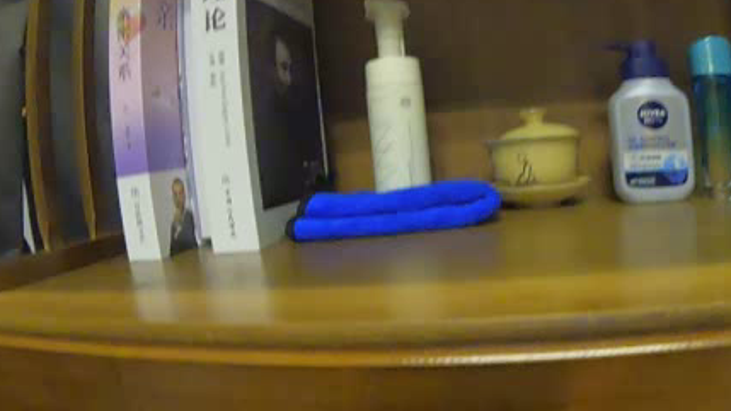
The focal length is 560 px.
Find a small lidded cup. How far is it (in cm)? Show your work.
Pixel: (535, 157)
Opposite edges: (490, 166), (579, 151)
Span in pixels = √((579 - 490)² + (166 - 151)²) = 90 px
Physical span ≈ 6.9 cm
Distance from the camera = focal length × physical span / span in pixels = 560 × 6.9 / 90 = 42.9 cm
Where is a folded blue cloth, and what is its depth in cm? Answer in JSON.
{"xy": [394, 208], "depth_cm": 36.0}
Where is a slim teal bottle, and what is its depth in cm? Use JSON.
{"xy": [714, 116], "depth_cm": 38.2}
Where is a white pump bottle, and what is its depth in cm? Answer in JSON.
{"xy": [394, 99], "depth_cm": 39.9}
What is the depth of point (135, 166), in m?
0.33
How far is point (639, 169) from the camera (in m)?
0.39
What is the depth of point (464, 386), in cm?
15.5
